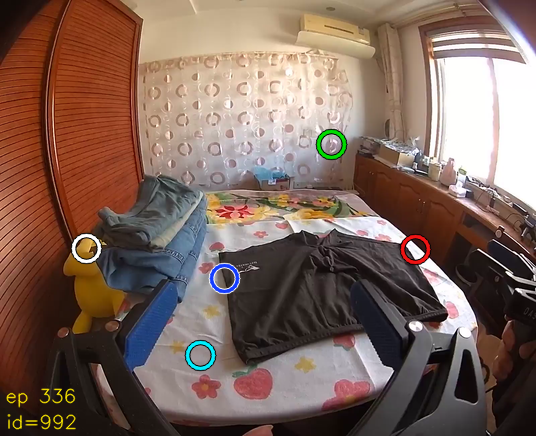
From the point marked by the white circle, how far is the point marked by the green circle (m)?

2.179 meters

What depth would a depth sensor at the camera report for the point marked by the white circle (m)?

0.473 meters

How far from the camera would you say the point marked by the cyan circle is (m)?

0.224 meters

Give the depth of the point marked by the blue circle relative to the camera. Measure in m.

0.362 meters

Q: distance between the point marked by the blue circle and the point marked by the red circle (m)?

0.468 meters

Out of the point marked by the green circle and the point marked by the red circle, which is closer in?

the point marked by the red circle

